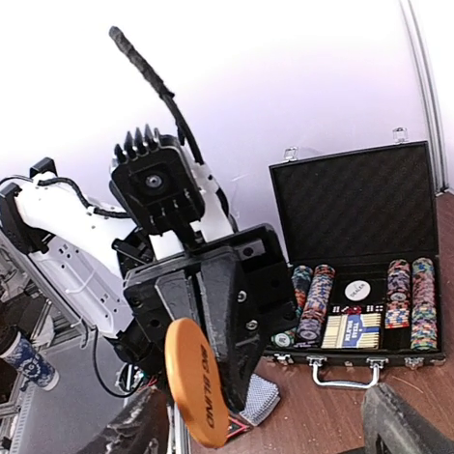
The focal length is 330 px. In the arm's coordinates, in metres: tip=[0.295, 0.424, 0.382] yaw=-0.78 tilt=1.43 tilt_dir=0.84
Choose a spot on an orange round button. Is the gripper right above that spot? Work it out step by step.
Orange round button: pixel (193, 377)
Where the gripper would land: below the picture
Gap right in the picture ≈ -0.020 m
Gap up in the picture ≈ 0.008 m
Picture right, in the arm's axes = (cos(yaw), sin(yaw)) = (cos(-0.78), sin(-0.78)) = (0.711, -0.703)
Picture up, in the arm's axes = (-sin(yaw), cos(yaw)) = (0.703, 0.711)
Move = gap right × picture right + gap up × picture up = -0.020 × (0.711, -0.703) + 0.008 × (0.703, 0.711) = (-0.009, 0.020) m
Target = tip + move = (0.295, 0.424) + (-0.009, 0.020) = (0.286, 0.444) m
Length of the move = √((-0.009)² + 0.020²) = 0.022 m
Lined up (within 0.02 m)? 0.022 ≥ 0.02, so no
